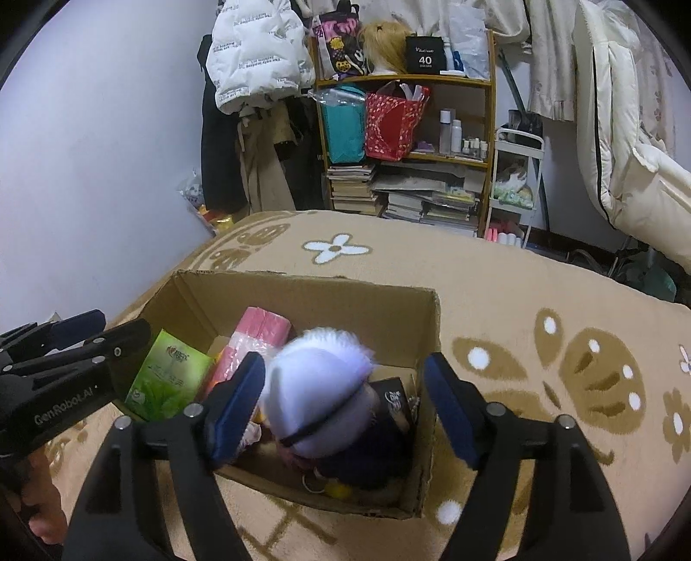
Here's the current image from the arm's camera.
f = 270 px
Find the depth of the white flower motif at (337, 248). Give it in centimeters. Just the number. 43
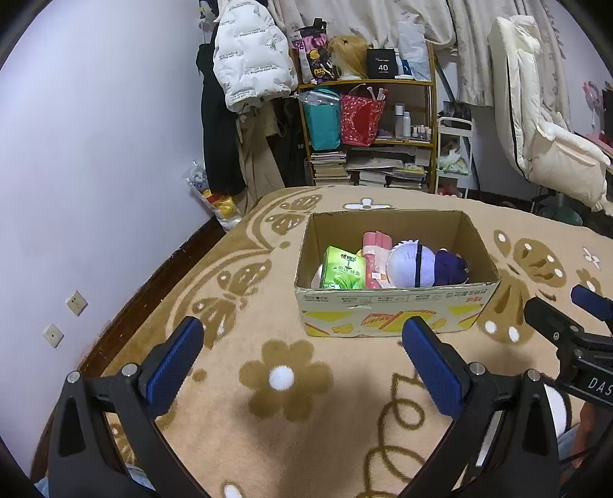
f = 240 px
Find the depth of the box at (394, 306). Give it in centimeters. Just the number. 24
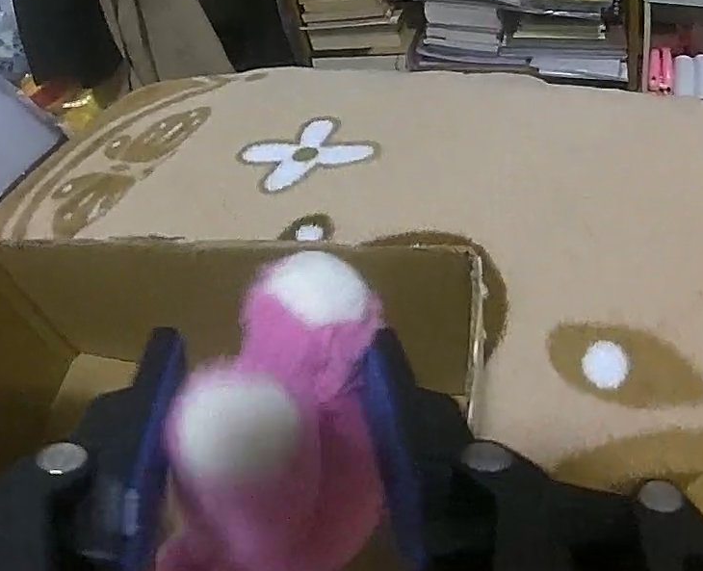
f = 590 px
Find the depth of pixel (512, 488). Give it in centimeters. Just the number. 8
